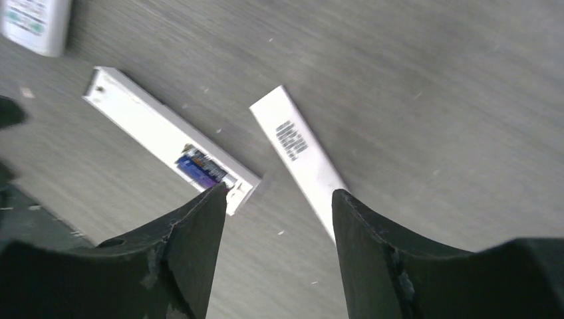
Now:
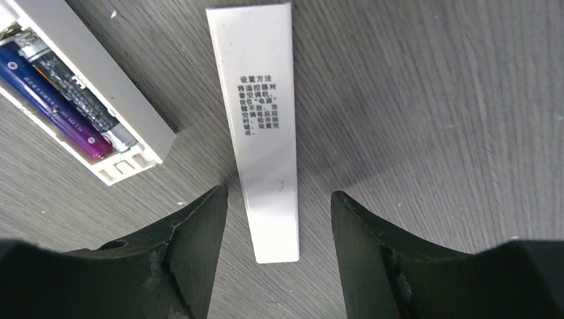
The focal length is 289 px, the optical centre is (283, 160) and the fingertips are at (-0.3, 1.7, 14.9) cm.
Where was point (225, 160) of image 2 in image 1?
[292, 186]
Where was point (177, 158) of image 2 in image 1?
[266, 198]
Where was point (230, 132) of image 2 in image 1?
[284, 163]
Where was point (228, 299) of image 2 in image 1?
out of view
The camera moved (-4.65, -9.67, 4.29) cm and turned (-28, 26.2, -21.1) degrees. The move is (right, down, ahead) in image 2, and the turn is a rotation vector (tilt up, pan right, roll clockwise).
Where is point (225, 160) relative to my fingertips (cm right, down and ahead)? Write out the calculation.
Same point in image 1: (292, 186)
Lens distortion: small
With the camera's turn undone = (292, 186) rotated by (28, -26.2, 21.1) degrees = (165, 7)
Disparity in y = 7 - 160 = -153 px
Pixels from centre = 7 - 160 = -153 px
Depth = (focal length * move down - pixels from centre * move ahead) / disparity = (289 * (-9.67) - (-153) * 4.29) / (-153) = (-2794.63 - (-656.37)) / (-153) = -2138.26 / (-153) = 14.0 cm
Right of the camera = (x - centre x) * depth / focal length = (225 - 283) * 14.0 / 289 = -2.8 cm
Down from the camera = (y - centre y) * depth / focal length = (160 - 160) * 14.0 / 289 = 0.0 cm
From the fingertips = (right, down, depth) - fingertips = (-2.8, 0.0, 14.0) - (-0.3, 1.7, 14.9) = (-2.5, -1.7, -0.9) cm
Would the fingertips close on that exact spot? no
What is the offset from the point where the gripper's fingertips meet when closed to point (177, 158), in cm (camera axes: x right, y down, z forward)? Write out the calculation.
Same point in image 1: (266, 198)
Lens distortion: small
With the camera's turn undone = (266, 198) rotated by (28, -26.2, 21.1) degrees = (127, 6)
Disparity in y = 6 - 158 = -152 px
Pixels from centre = 6 - 160 = -154 px
Depth = (focal length * move down - pixels from centre * move ahead) / disparity = (289 * (-9.67) - (-154) * 4.29) / (-152) = (-2794.63 - (-660.66)) / (-152) = -2133.97 / (-152) = 14.0 cm
Right of the camera = (x - centre x) * depth / focal length = (177 - 283) * 14.0 / 289 = -5.1 cm
Down from the camera = (y - centre y) * depth / focal length = (158 - 160) * 14.0 / 289 = -0.1 cm
From the fingertips = (right, down, depth) - fingertips = (-5.1, -0.1, 14.0) - (-0.3, 1.7, 14.9) = (-4.8, -1.8, -0.9) cm
Would the fingertips close on that exact spot? no
